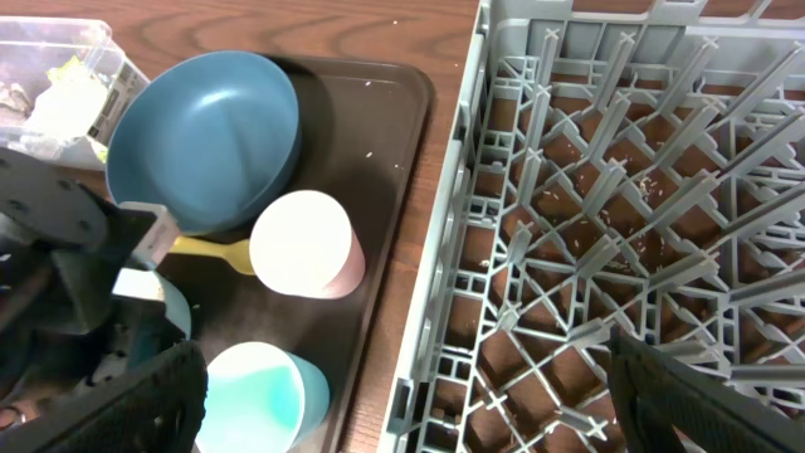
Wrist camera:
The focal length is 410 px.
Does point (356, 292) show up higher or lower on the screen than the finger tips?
higher

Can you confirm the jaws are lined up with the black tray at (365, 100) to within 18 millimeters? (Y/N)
N

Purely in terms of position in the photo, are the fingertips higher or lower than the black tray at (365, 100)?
lower

